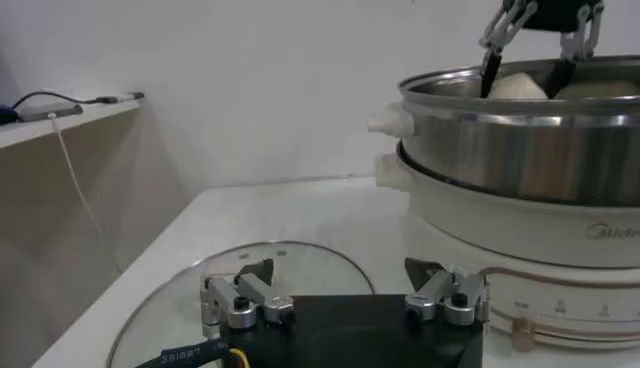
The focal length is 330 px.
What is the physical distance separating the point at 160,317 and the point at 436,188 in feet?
1.104

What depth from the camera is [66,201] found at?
2.541 ft

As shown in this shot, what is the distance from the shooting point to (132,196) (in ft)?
2.503

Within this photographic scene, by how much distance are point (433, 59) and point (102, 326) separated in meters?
0.653

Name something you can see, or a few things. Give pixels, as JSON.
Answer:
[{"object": "baozi", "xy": [519, 86]}]

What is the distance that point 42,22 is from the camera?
63.4 cm

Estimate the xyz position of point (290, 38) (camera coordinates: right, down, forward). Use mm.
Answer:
(-61, -278, 614)

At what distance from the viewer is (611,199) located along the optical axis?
0.218 m

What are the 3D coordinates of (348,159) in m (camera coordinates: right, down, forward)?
(0.054, -0.059, 0.701)

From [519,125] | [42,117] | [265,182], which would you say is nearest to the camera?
[519,125]

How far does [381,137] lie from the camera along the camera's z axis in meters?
0.678

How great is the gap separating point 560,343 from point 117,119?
81.3 centimetres

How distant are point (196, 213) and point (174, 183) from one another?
0.164 metres

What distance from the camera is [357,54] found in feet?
2.023

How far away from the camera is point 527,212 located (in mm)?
246

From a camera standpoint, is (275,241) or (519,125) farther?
(275,241)

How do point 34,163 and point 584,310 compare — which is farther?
point 34,163

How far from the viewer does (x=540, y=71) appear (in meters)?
0.417
